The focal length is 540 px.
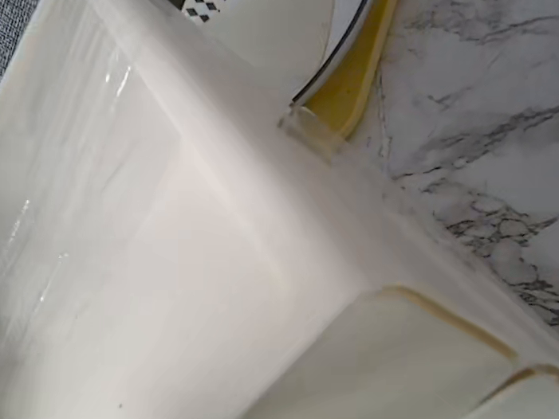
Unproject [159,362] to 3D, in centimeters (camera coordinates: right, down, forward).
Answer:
(-2.7, 3.1, 11.2)

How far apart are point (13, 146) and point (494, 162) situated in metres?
0.254

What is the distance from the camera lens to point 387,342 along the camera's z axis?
0.101 m

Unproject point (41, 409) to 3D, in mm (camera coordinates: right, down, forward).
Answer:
(-67, 53, 137)

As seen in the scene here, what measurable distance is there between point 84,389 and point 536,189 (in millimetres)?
261

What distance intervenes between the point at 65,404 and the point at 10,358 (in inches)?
1.65

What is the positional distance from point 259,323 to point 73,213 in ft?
0.275

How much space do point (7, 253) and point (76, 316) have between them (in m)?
0.065

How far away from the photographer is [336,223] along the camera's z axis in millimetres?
108

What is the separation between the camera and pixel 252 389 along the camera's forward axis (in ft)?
0.314

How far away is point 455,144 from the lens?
0.351 meters

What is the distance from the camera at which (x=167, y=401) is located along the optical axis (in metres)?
0.108

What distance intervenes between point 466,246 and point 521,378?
189 mm

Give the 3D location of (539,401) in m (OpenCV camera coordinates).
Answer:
(0.066, 0.049, 0.155)

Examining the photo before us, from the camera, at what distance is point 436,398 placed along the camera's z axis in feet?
0.410

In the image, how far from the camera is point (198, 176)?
121mm

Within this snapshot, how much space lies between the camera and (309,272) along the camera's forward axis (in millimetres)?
97

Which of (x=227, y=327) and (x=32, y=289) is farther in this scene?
(x=32, y=289)

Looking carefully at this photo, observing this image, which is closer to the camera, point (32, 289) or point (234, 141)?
point (234, 141)

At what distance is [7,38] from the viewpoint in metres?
0.635
